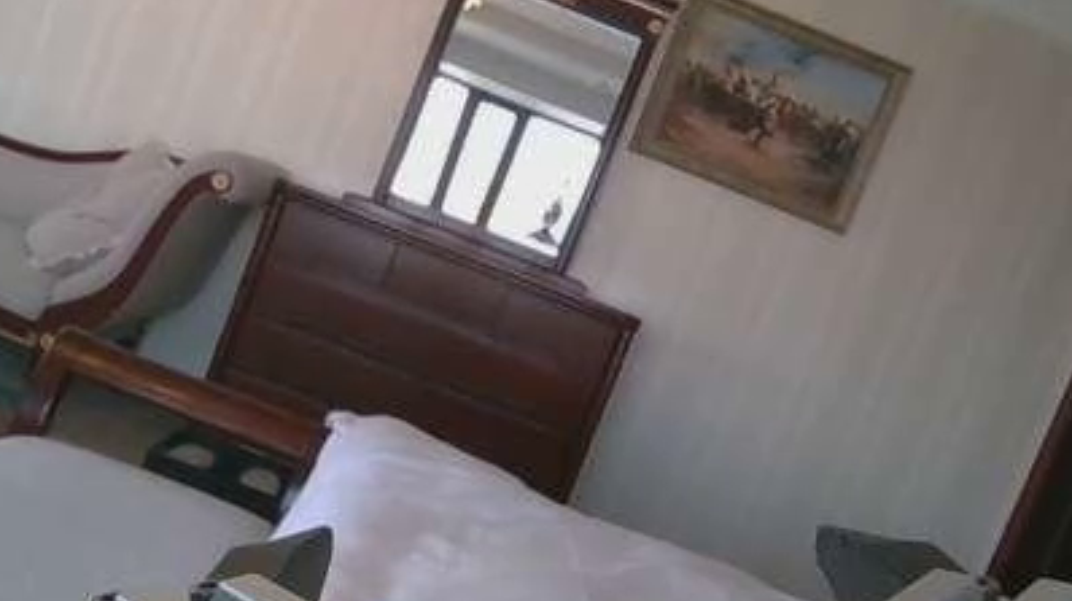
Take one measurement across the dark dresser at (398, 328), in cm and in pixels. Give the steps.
Physical size ≈ 113.5 cm
Edge pixels: (245, 272), (603, 405)
Size in pixels = sqrt((603 - 245)^2 + (405 - 272)^2) = 382 px
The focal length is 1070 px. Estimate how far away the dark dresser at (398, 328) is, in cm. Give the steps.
Distance = focal length * physical size / size in pixels = 1070 * 113.5 / 382 = 317.9 cm
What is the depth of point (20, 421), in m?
1.63
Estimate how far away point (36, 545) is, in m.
1.23
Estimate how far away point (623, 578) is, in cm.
136.3
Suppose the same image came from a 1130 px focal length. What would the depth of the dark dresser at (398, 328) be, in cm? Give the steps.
Distance = focal length * physical size / size in pixels = 1130 * 113.5 / 382 = 335.7 cm
